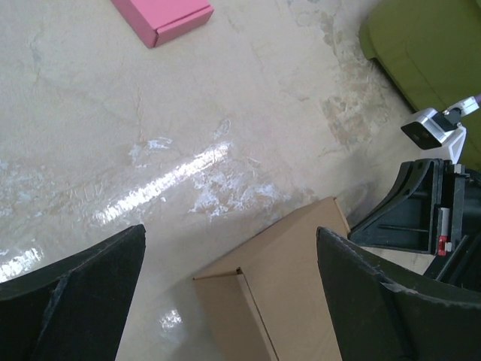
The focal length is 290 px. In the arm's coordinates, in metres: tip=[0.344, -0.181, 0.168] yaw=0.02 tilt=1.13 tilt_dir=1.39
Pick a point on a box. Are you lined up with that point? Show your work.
Box: pixel (261, 293)
Going straight down, the gripper lands at: (172, 243)
Gap right in the image ≈ 0.044 m
Gap up in the image ≈ -0.038 m
Image right, in the arm's axes = (cos(yaw), sin(yaw)) = (cos(0.02), sin(0.02)) = (1.000, 0.020)
Image up, in the arm's axes = (-sin(yaw), cos(yaw)) = (-0.020, 1.000)
Move = gap right × image right + gap up × image up = 0.044 × (1.000, 0.020) + (-0.038) × (-0.020, 1.000) = (0.045, -0.037) m
New position = tip + move = (0.344, -0.181) + (0.045, -0.037) = (0.389, -0.218) m
Distance to move = √(0.045² + (-0.037)²) = 0.058 m
Lined up (within 0.02 m)? 0.058 ≥ 0.02, so no
